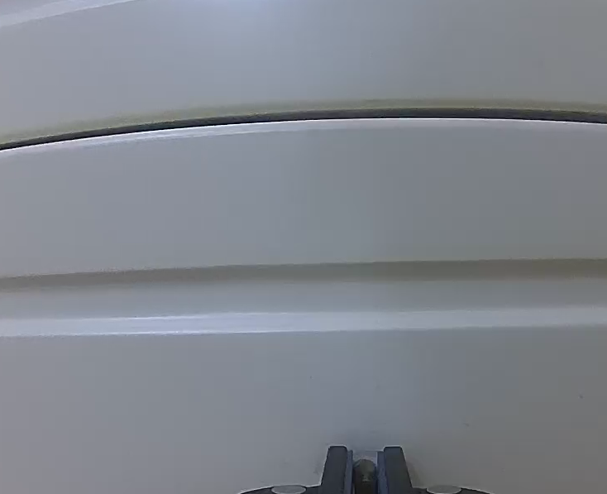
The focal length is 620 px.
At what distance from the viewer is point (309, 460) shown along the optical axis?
0.520 ft

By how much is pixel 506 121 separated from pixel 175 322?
9.9 cm

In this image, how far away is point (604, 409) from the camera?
0.150 m

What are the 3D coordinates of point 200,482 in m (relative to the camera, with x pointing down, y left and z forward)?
(0.065, 0.030, 0.162)

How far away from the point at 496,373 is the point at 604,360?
30mm

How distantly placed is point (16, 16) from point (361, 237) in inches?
4.74

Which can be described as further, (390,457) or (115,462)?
(115,462)

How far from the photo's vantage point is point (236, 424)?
0.524 feet

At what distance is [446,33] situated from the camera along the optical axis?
5.88 inches

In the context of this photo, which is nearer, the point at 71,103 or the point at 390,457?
the point at 390,457

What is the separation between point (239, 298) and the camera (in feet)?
0.514

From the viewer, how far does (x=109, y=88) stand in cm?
15.9

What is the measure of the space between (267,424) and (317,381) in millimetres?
18

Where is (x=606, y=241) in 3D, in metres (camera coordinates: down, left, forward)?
(-0.003, -0.078, 0.147)

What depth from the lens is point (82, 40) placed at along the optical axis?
158mm

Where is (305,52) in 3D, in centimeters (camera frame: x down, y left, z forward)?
(-5.0, 0.0, 15.3)

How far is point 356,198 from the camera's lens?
0.152 metres

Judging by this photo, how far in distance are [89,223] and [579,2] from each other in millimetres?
143

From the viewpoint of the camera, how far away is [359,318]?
154mm

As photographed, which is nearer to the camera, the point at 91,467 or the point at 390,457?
the point at 390,457
